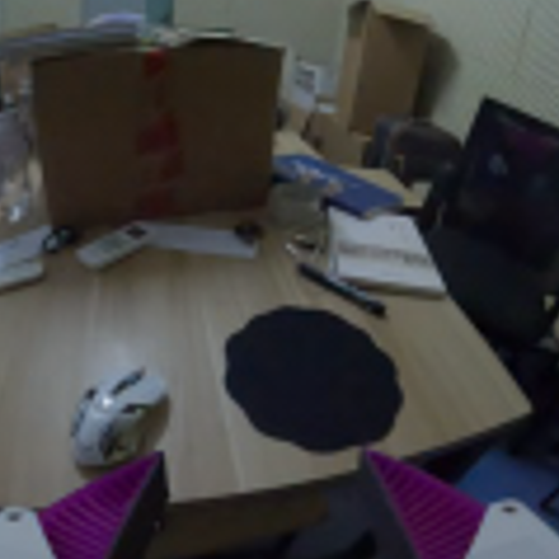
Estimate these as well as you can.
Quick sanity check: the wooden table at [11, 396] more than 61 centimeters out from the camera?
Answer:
nope
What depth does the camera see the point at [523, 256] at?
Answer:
134.7 centimeters
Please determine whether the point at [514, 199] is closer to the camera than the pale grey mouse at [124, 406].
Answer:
nope
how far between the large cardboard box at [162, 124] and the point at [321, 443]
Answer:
52.9 centimeters
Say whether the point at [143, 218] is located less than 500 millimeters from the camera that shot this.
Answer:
nope
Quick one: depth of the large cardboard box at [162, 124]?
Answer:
61.5 centimeters
